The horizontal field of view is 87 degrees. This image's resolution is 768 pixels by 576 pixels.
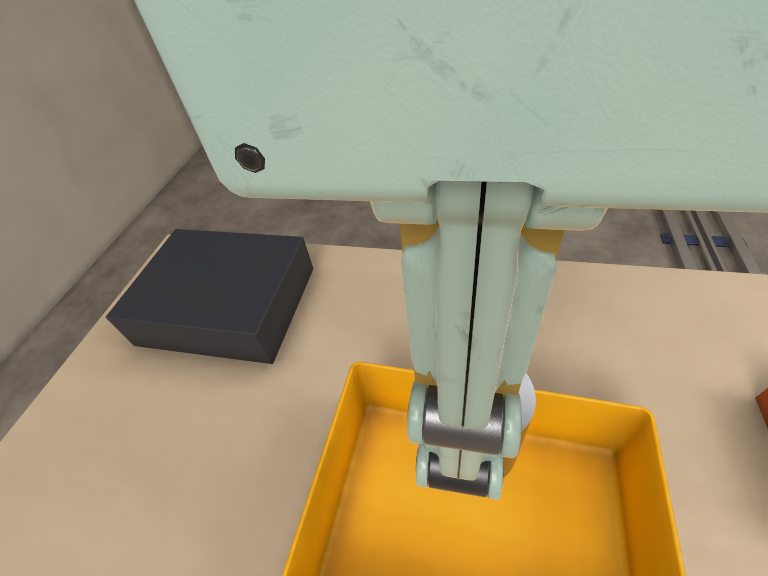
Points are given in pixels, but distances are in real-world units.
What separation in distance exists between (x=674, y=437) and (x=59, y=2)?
268.2 cm

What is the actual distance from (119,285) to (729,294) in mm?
2261

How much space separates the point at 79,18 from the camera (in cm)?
192.7

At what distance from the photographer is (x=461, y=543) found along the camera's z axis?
38.7cm

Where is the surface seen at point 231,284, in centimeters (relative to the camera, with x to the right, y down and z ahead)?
(-20.8, -0.5, 55.5)

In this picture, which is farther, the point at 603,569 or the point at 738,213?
the point at 738,213

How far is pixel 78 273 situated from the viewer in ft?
6.665

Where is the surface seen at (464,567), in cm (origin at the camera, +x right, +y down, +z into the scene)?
(7.4, 25.8, 37.4)

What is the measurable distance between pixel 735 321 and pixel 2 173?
2379 millimetres

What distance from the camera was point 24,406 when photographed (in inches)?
61.90

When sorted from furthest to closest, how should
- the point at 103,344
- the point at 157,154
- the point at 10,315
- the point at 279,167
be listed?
1. the point at 157,154
2. the point at 10,315
3. the point at 103,344
4. the point at 279,167

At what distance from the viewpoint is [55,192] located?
74.26 inches

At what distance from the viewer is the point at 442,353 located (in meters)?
0.094

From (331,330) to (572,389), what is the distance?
318mm

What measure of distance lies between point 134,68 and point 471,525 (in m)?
2.774

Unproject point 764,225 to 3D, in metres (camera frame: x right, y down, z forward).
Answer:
(1.710, -0.281, 1.826)

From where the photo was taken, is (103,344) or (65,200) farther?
(65,200)

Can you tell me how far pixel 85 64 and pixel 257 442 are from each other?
2.356 m

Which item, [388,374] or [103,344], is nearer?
[388,374]

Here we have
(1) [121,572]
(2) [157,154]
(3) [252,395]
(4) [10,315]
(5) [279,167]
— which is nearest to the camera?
(5) [279,167]

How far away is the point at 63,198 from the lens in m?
1.925

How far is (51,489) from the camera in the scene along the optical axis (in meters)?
0.463

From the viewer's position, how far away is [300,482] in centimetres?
44.2
